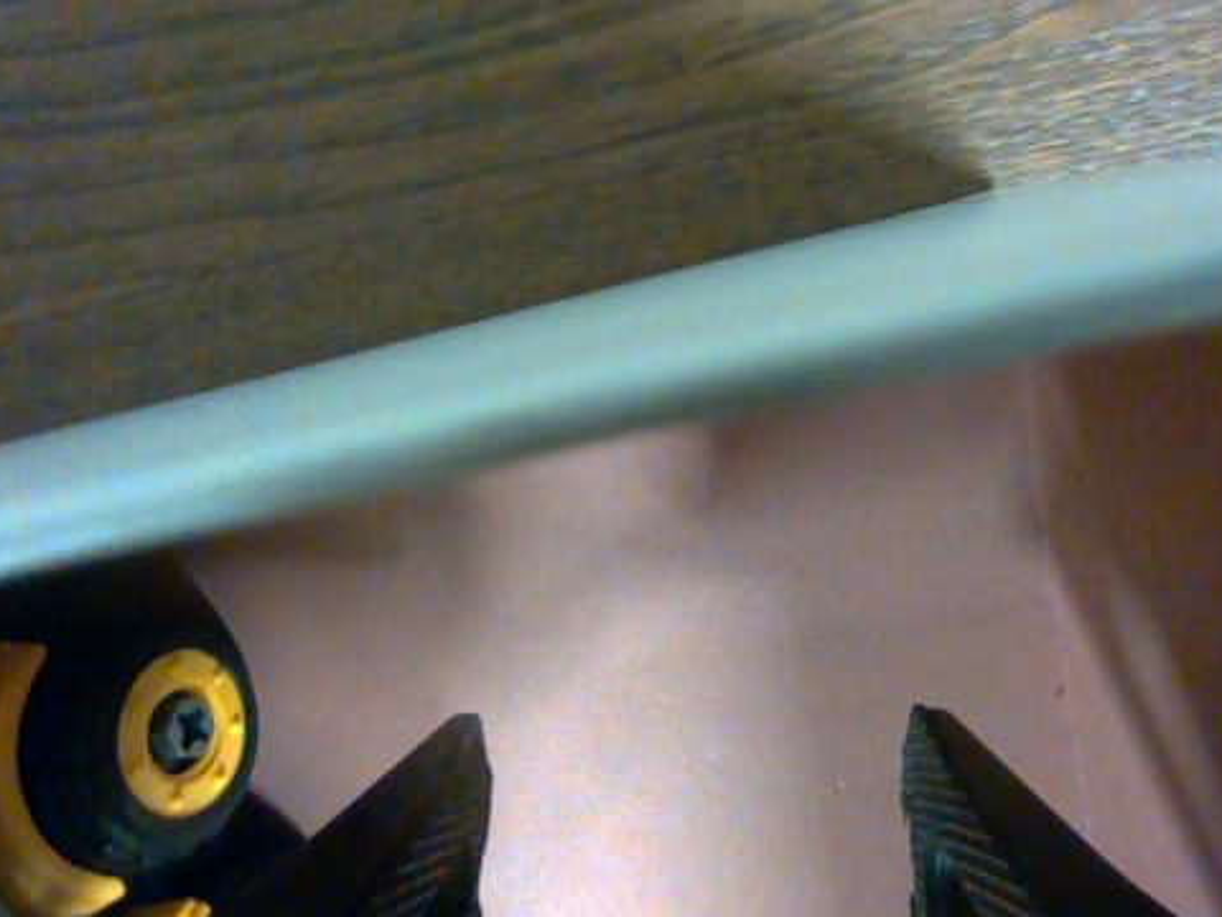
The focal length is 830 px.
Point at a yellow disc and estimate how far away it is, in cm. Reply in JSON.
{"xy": [176, 793], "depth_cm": 10.9}
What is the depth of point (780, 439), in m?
0.124
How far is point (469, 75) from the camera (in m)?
0.107
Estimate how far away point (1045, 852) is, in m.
0.063
